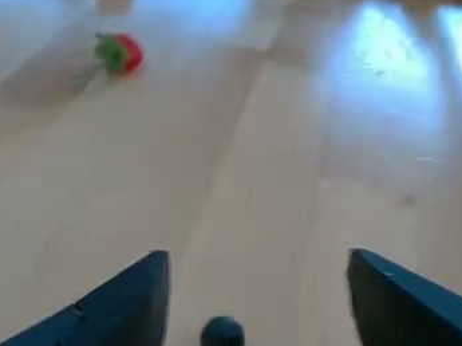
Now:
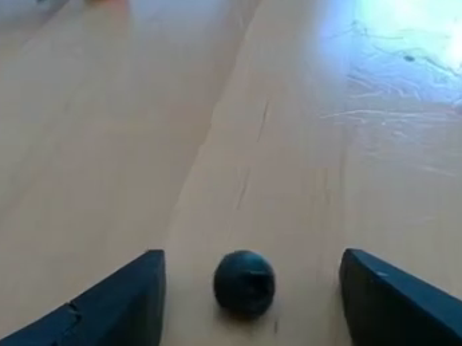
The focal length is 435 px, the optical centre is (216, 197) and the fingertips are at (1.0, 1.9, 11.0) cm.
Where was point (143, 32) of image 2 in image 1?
[157, 109]
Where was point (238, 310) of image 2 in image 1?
out of view
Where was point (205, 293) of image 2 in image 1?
[194, 344]
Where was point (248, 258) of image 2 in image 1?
[226, 323]
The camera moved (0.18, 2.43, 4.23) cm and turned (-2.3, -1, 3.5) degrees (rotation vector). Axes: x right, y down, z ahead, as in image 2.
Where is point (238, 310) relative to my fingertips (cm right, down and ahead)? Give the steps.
Match in image 1: out of view, so can't triangulate
Depth: about 10.1 cm
Right of the camera = (x - centre x) * depth / focal length = (238 - 216) * 10.1 / 435 = 0.5 cm
Down from the camera = (y - centre y) * depth / focal length = (310 - 197) * 10.1 / 435 = 2.6 cm
Offset = (right, down, depth) - fingertips = (0.5, 2.6, 10.1) - (1.0, 1.9, 11.0) = (-0.5, 0.7, -0.9) cm
Between the fingers? yes
